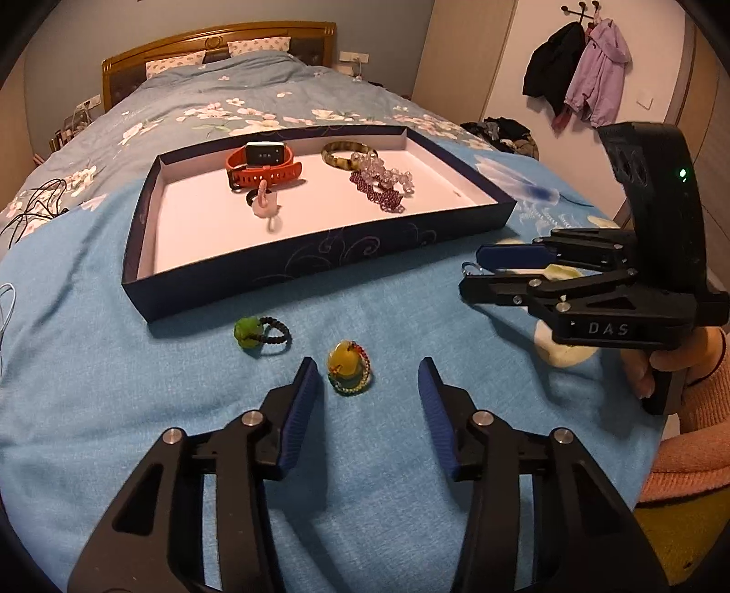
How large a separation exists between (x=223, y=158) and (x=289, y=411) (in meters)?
0.261

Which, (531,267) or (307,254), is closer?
(307,254)

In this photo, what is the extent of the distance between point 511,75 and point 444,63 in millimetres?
691

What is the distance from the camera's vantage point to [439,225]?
188 millimetres

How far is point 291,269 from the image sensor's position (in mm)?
153

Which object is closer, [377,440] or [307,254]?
[377,440]

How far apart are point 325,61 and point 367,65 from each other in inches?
16.55

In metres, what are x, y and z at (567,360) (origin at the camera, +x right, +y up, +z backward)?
(0.137, -0.045, -0.153)

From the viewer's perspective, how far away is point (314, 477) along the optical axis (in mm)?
95

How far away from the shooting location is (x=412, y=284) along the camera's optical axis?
174 mm

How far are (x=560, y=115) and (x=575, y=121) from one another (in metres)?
0.094

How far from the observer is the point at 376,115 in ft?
2.515

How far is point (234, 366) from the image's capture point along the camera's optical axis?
0.119 metres

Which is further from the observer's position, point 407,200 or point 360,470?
point 407,200

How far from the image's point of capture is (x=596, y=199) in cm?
109.6

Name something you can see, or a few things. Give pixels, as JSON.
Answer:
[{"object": "multicoloured band", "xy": [348, 368]}, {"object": "blue blanket", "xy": [137, 411]}]

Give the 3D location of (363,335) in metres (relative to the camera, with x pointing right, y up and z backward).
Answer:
(-0.002, -0.021, -0.144)

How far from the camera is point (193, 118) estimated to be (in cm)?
43.7
